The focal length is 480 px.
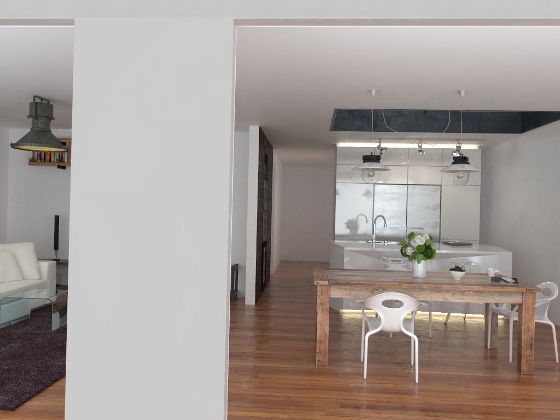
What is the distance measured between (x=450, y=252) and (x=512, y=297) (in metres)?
2.14

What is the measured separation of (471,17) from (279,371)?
2.98 meters

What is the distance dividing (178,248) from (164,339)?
0.45 metres

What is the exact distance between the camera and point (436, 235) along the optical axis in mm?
8144

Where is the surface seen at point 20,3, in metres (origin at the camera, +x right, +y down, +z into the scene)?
(-1.35, -1.07, 2.52)

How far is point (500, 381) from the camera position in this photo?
3.90 metres

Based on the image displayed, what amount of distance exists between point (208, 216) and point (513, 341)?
13.8ft

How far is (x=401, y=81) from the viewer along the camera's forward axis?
433 centimetres

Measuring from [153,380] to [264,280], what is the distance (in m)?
5.74

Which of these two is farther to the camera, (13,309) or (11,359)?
(13,309)

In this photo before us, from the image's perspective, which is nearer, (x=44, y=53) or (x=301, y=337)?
(x=44, y=53)

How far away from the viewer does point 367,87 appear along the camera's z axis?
4.56 m

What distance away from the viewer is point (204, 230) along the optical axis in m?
2.35

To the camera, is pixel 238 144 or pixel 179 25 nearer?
pixel 179 25

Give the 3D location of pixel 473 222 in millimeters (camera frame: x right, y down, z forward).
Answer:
(3235, 205, 8094)

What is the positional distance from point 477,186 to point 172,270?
6915 mm

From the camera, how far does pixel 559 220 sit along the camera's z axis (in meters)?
6.00

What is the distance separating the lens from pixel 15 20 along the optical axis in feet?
8.00

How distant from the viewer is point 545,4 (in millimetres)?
2351

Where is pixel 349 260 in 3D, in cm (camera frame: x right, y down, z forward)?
(90, 65, 633)

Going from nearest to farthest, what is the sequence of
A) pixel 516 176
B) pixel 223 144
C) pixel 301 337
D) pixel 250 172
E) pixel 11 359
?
pixel 223 144, pixel 11 359, pixel 301 337, pixel 250 172, pixel 516 176

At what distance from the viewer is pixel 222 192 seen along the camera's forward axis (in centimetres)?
235

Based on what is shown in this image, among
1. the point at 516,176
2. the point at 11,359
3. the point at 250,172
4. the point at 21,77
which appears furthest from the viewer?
the point at 516,176
